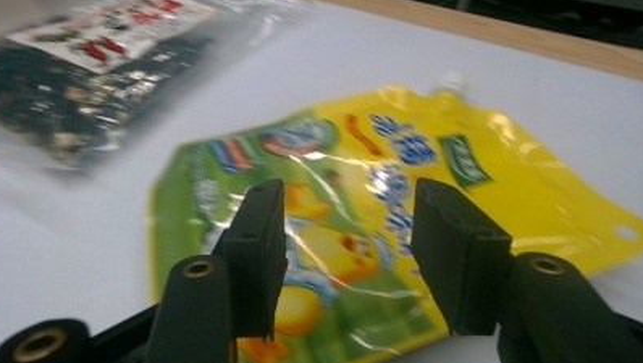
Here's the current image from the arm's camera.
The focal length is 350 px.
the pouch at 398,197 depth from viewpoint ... 17.0 centimetres
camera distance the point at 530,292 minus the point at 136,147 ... -16.2 centimetres
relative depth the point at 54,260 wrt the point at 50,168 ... -4.0 centimetres
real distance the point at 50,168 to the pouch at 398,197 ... 20.8 centimetres
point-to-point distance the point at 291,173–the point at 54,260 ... 12.6 centimetres
